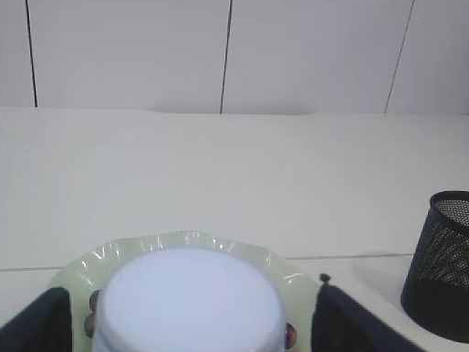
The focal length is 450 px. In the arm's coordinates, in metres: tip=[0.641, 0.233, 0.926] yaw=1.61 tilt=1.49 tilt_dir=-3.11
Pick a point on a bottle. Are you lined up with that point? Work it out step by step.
Bottle: pixel (188, 346)
Going straight down, the gripper lands at: (192, 318)
Error right in the picture ≈ -0.003 m
Error up in the picture ≈ -0.032 m
Picture right, in the arm's axes = (cos(yaw), sin(yaw)) = (cos(1.61), sin(1.61)) = (-0.039, 0.999)
Picture up, in the arm's axes = (-sin(yaw), cos(yaw)) = (-0.999, -0.039)
Move = error right · picture right + error up · picture up = -0.003 · (-0.039, 0.999) + (-0.032) · (-0.999, -0.039) = (0.032, -0.002) m
New position = tip + move = (0.641, 0.233) + (0.032, -0.002) = (0.673, 0.231) m
Distance to move = √(0.032² + (-0.002)²) = 0.032 m
Lined up (within 0.02 m)? 0.032 ≥ 0.02, so no
